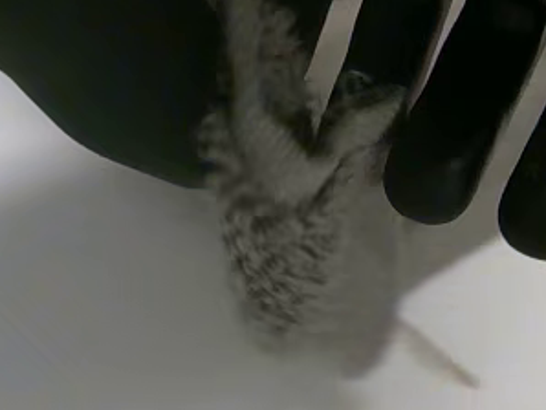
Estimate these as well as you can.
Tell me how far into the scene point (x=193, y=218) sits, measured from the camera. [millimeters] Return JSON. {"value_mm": 253}
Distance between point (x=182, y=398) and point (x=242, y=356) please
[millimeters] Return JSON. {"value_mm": 25}
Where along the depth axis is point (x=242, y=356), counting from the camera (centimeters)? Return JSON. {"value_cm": 25.0}
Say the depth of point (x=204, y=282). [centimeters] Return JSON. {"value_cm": 25.0}
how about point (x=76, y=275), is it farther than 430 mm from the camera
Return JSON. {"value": false}
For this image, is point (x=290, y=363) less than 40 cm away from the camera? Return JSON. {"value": true}
